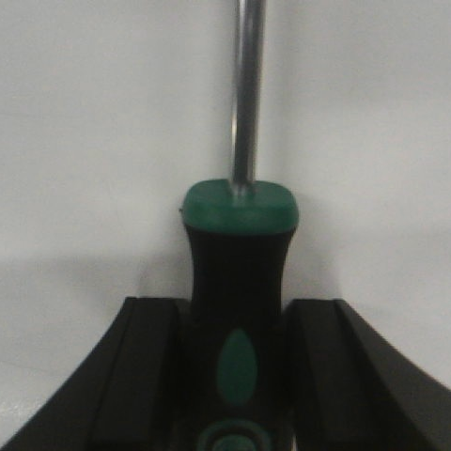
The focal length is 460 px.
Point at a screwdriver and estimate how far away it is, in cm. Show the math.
Position in the image: (241, 220)
Opposite edges: (184, 225), (296, 226)
Apparent size = sqrt((296 - 184)^2 + (226 - 225)^2) = 112 px
Real size: about 2.3 cm
Depth = focal length * real size / apparent size = 460 * 2.3 / 112 = 9.4 cm
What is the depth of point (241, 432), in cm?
6.9
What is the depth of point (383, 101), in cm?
11.3
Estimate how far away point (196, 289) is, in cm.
9.9
